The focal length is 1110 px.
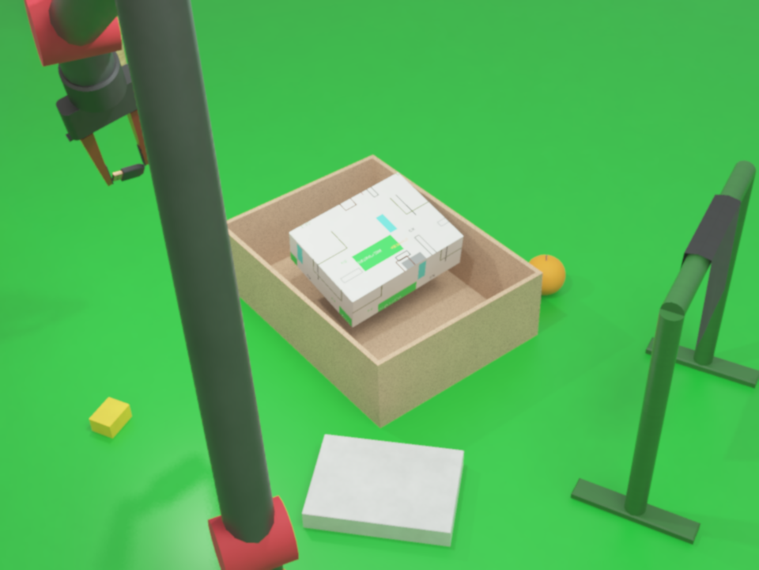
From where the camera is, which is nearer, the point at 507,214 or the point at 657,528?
the point at 657,528

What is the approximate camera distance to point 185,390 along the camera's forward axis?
1.598 meters

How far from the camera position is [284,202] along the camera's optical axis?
69.12 inches

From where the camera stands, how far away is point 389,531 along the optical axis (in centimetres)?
137.9

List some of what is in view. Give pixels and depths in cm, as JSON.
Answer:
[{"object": "block", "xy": [110, 417], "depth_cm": 152.9}, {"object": "box", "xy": [384, 490], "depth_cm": 141.2}]

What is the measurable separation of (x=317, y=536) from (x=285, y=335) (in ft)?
1.216

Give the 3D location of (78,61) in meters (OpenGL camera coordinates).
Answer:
(-0.309, 0.230, -1.140)

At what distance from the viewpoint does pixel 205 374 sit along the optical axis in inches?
41.20

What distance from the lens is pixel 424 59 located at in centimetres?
232.7

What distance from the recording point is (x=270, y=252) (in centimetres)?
179.4

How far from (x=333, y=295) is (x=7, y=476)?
508mm

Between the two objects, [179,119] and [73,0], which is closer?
[179,119]

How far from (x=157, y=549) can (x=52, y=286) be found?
0.576 meters

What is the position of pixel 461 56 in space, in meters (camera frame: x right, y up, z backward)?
(0.172, 0.480, -2.333)

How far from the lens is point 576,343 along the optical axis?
165.1cm

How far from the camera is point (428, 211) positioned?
1.664 meters

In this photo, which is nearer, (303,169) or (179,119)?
(179,119)

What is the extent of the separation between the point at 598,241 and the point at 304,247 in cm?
52.3
